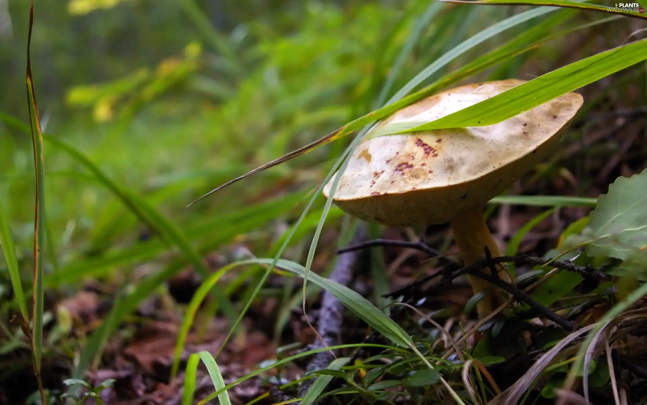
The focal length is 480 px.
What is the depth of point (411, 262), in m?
0.278
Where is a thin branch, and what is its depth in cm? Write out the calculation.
Pixel: (332, 312)
Edge pixels: (303, 395), (361, 224)
Span in the image = sqrt((361 - 303)**2 + (395 - 224)**2) = 181 px
True span ~ 7.8 cm
Distance = focal length * true span / span in the image = 480 * 7.8 / 181 = 20.7 cm
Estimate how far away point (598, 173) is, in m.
0.255
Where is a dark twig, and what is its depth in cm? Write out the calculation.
Pixel: (490, 278)
Edge pixels: (340, 251), (610, 278)
Span in the image = sqrt((610 - 340)**2 + (278 - 251)**2) = 271 px
True span ~ 8.8 cm
Distance = focal length * true span / span in the image = 480 * 8.8 / 271 = 15.6 cm
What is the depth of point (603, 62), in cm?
14.6
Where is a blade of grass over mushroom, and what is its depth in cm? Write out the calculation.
Pixel: (400, 95)
Edge pixels: (190, 204), (550, 7)
Span in the image = sqrt((550 - 190)**2 + (204 - 7)**2) = 410 px
True span ~ 15.2 cm
Distance = focal length * true span / span in the image = 480 * 15.2 / 410 = 17.8 cm
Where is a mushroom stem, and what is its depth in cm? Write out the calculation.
Pixel: (475, 251)
Edge pixels: (466, 211), (494, 308)
Span in the image = sqrt((494 - 466)**2 + (308 - 211)**2) = 101 px
True span ~ 3.7 cm
Distance = focal length * true span / span in the image = 480 * 3.7 / 101 = 17.6 cm
